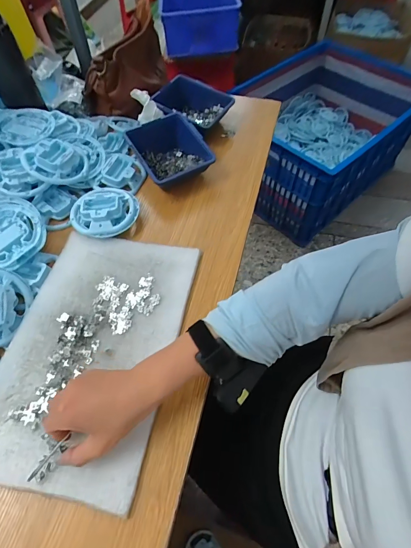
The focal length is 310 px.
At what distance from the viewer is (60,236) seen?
510 mm

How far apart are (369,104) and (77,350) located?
1625mm

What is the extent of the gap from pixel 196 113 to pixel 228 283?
40.2 cm

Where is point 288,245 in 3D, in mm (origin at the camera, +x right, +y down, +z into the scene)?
(357, -124, 1344)

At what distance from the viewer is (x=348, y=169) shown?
3.588 feet

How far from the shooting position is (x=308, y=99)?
1538 mm

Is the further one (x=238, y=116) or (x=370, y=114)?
(x=370, y=114)

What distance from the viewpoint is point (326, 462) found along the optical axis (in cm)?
34.9

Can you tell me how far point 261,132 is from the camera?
2.217 feet

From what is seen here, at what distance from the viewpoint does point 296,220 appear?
1.281 m

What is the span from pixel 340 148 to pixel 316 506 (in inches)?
58.19

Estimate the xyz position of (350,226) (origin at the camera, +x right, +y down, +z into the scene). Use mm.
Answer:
(656, -215, 1407)

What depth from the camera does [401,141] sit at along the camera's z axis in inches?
53.63

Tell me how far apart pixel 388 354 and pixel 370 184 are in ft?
4.825

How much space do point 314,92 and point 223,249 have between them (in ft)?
4.660

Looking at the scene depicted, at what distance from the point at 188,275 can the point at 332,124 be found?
56.28 inches

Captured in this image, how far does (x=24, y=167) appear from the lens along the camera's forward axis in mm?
504

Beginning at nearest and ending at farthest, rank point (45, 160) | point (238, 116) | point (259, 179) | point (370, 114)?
1. point (45, 160)
2. point (259, 179)
3. point (238, 116)
4. point (370, 114)

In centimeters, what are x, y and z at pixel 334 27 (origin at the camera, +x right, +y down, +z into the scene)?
(62.6, -119.1, 150.6)

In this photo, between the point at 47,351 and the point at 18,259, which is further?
the point at 18,259

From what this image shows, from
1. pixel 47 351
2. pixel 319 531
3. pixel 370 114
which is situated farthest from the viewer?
pixel 370 114

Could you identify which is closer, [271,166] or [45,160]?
[45,160]

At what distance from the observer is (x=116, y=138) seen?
0.632 meters
